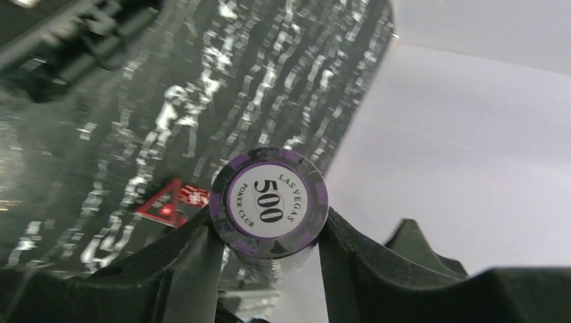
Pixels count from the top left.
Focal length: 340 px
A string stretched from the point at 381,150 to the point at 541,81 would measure 38.3 cm.
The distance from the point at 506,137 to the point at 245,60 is 64.7 cm.
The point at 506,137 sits 76.5 cm from the camera.
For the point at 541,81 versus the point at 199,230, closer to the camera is the point at 199,230.
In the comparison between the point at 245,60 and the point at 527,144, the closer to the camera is the point at 245,60.
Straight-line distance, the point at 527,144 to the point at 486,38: 25.7 cm.
